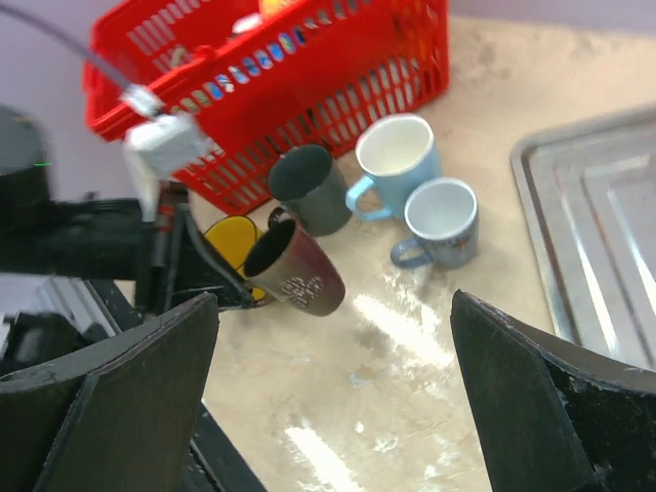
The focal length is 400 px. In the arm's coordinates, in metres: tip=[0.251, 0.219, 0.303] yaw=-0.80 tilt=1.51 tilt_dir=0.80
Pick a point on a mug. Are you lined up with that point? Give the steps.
Mug: at (443, 207)
Going straight down, the gripper lands at: (446, 444)
Error right in the picture ≈ 0.039 m
Error up in the picture ≈ 0.213 m
Picture right, in the arm's axes = (cos(yaw), sin(yaw)) = (cos(-0.80), sin(-0.80)) = (0.697, -0.717)
Picture up, in the arm's axes = (-sin(yaw), cos(yaw)) = (0.717, 0.697)
Move = error right × picture right + error up × picture up = 0.039 × (0.697, -0.717) + 0.213 × (0.717, 0.697) = (0.180, 0.120) m
New position = tip + move = (0.251, 0.219) + (0.180, 0.120) = (0.431, 0.339) m
Distance to move = √(0.180² + 0.120²) = 0.216 m
Lined up (within 0.02 m)? 0.216 ≥ 0.02, so no
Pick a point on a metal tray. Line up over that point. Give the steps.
Metal tray: at (586, 174)
Going straight down, the gripper lands at: (446, 444)
Error right in the picture ≈ 0.195 m
Error up in the picture ≈ 0.255 m
Picture right, in the arm's axes = (cos(yaw), sin(yaw)) = (cos(-0.80), sin(-0.80)) = (0.697, -0.717)
Picture up, in the arm's axes = (-sin(yaw), cos(yaw)) = (0.717, 0.697)
Move = error right × picture right + error up × picture up = 0.195 × (0.697, -0.717) + 0.255 × (0.717, 0.697) = (0.319, 0.038) m
New position = tip + move = (0.251, 0.219) + (0.319, 0.038) = (0.570, 0.257) m
Distance to move = √(0.319² + 0.038²) = 0.321 m
Already lined up (within 0.02 m)? 0.321 ≥ 0.02, so no
